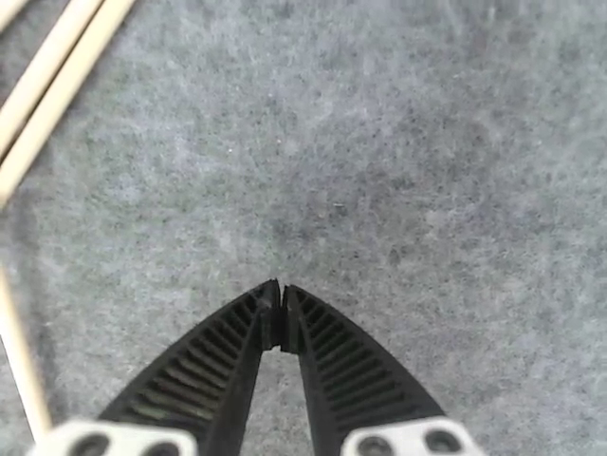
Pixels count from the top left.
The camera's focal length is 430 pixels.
(1) Out of the spot at (213,326) and the spot at (275,394), which is closer in?
Solution: spot at (213,326)
(2) is the spot at (486,427) more distant from the lens than the spot at (377,120)
Solution: Yes.
(3) what is distance of the spot at (169,220) to the camera
Use m. Number only.
Solution: 0.133
(4) If you measured straight from the spot at (486,427) to the spot at (68,70) with a ruler, what would you get? Use m. Number only.
Solution: 0.177
